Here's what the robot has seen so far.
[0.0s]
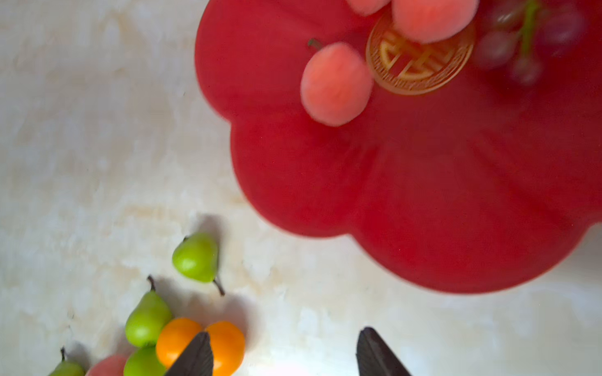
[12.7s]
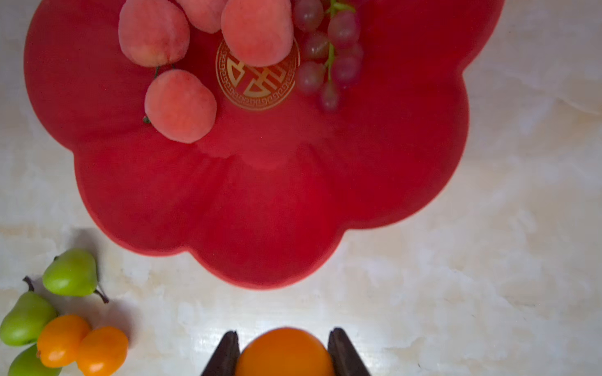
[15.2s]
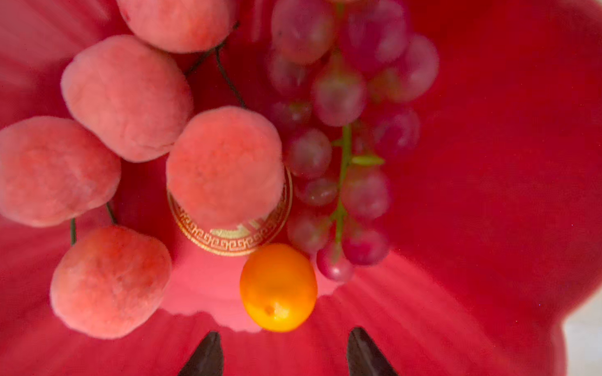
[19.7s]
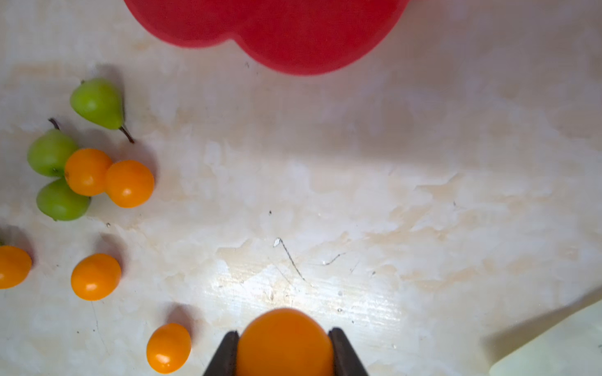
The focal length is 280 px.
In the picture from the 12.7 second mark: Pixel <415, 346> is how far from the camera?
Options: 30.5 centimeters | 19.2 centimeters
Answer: 19.2 centimeters
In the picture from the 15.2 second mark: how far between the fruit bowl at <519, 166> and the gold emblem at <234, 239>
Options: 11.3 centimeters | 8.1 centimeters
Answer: 11.3 centimeters
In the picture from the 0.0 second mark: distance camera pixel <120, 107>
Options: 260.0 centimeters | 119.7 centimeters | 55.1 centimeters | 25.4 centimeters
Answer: 25.4 centimeters
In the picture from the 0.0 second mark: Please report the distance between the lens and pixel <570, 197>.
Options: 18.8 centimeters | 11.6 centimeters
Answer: 11.6 centimeters
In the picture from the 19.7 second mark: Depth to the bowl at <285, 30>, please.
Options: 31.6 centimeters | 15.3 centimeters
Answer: 15.3 centimeters
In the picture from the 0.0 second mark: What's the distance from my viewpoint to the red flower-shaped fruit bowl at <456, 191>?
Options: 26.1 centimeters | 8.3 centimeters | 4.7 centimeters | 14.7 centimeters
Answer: 14.7 centimeters
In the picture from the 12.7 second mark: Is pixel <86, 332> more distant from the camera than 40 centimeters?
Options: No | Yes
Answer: No
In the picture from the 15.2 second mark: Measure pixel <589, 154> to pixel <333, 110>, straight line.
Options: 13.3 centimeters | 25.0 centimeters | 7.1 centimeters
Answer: 7.1 centimeters
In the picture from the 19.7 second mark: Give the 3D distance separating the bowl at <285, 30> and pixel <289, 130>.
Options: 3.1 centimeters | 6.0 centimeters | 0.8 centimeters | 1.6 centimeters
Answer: 6.0 centimeters
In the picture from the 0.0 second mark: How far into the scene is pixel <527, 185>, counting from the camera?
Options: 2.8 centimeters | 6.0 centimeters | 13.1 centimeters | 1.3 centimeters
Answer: 13.1 centimeters
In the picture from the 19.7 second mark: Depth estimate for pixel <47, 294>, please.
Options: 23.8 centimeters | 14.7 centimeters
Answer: 23.8 centimeters
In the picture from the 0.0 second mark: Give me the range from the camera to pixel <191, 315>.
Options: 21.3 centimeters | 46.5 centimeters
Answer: 21.3 centimeters
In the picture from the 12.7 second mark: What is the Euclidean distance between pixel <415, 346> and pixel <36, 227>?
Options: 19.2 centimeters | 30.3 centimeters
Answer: 30.3 centimeters
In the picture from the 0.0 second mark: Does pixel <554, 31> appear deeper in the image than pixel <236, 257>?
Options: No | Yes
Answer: No
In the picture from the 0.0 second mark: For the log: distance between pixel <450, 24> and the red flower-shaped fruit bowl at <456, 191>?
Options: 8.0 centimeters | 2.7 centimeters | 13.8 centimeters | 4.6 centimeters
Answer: 8.0 centimeters
